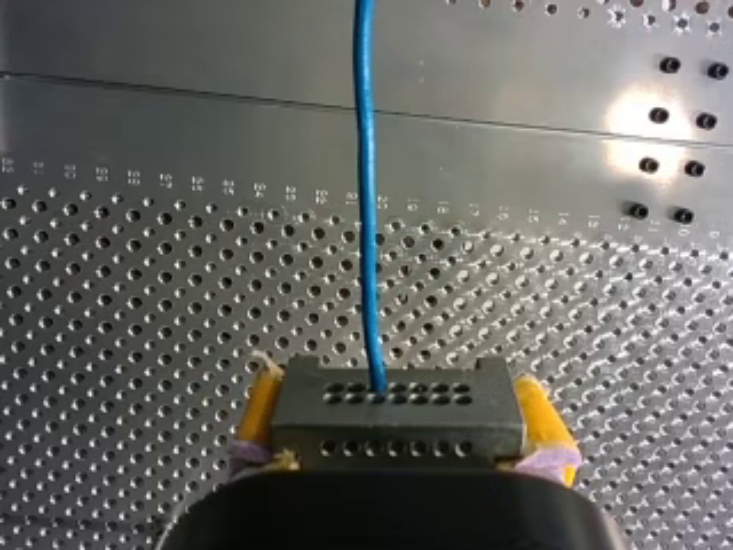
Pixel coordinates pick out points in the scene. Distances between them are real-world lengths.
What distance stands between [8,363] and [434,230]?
12.17 inches

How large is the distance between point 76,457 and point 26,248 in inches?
6.16

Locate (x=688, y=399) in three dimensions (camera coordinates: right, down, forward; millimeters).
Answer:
(230, 89, 484)

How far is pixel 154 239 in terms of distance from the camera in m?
0.46

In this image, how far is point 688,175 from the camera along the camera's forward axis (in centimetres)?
43.9

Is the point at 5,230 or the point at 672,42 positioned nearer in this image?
the point at 672,42

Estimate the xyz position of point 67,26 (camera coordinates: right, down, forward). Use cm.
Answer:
(-17.9, -14.8, 42.5)

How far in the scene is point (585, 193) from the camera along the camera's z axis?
445 mm

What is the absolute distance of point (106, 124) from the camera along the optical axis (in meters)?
0.44

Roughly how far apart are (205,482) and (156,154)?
0.24 metres

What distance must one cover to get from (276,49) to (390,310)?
18.3 cm

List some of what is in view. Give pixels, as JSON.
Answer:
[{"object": "cable", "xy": [365, 173]}, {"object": "grey connector", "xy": [395, 413]}]

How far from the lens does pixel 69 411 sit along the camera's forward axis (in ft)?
1.63

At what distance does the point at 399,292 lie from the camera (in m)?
0.47

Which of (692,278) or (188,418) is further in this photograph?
(188,418)

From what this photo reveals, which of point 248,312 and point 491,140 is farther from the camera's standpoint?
point 248,312

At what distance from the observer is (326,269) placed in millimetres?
464

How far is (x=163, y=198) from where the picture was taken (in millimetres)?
453
